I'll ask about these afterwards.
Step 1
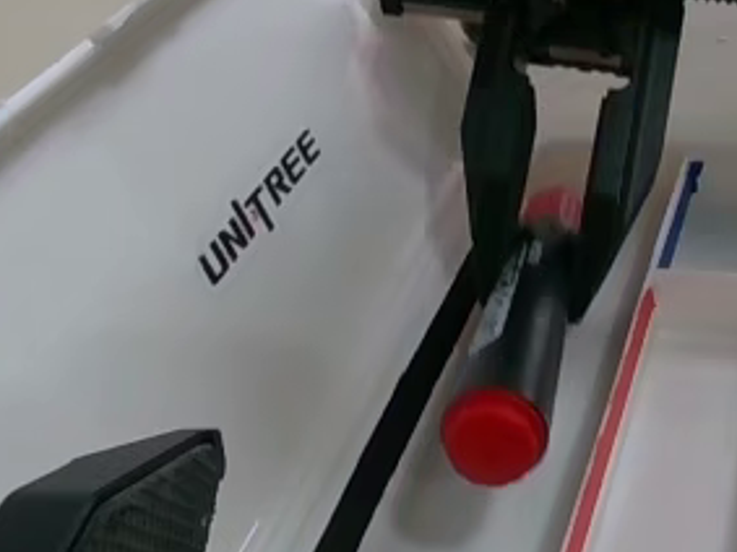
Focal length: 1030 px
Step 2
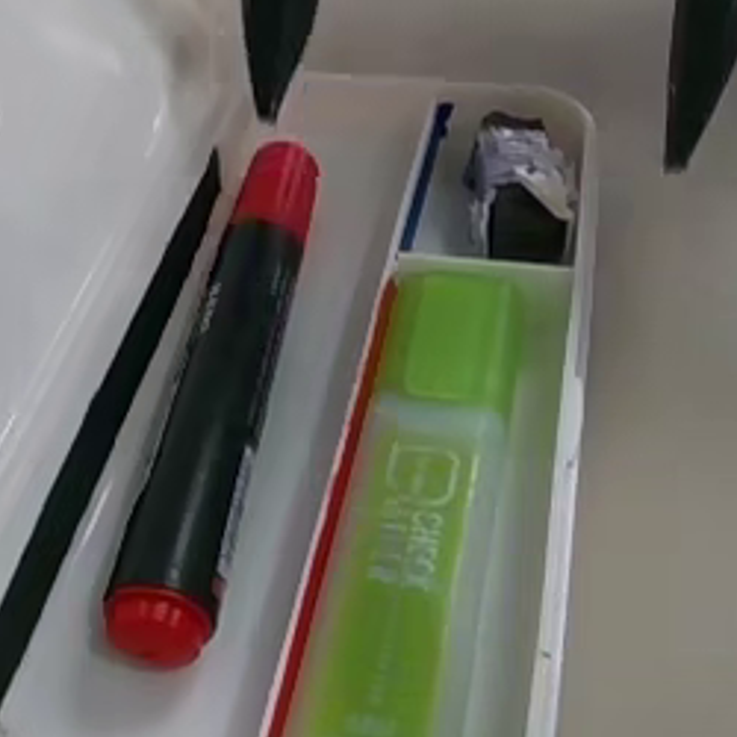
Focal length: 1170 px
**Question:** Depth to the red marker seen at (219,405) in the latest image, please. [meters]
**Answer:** As far as I can tell, the red marker seen at (219,405) in the latest image is 0.211 meters from the camera.

